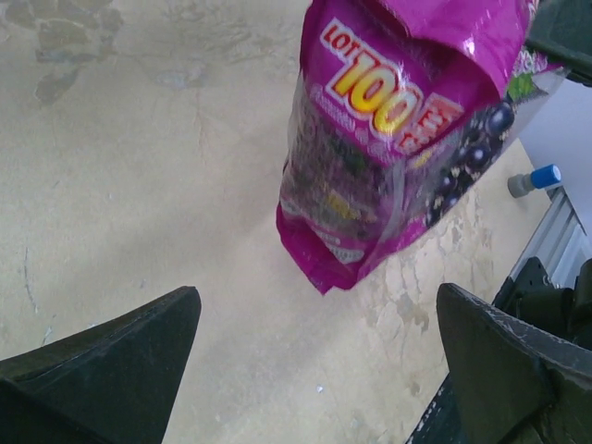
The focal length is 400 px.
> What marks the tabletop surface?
Faint stains and scratches
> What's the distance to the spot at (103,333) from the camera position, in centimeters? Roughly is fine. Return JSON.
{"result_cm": 10}
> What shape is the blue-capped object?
Cylindrical
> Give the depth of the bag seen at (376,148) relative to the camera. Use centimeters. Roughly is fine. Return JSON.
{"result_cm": 12}
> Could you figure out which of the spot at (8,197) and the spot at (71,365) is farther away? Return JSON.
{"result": "spot at (8,197)"}
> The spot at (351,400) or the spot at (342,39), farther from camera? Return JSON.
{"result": "spot at (351,400)"}
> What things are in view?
Purple bag, blue-capped object, metal rail, gripper fingers, table
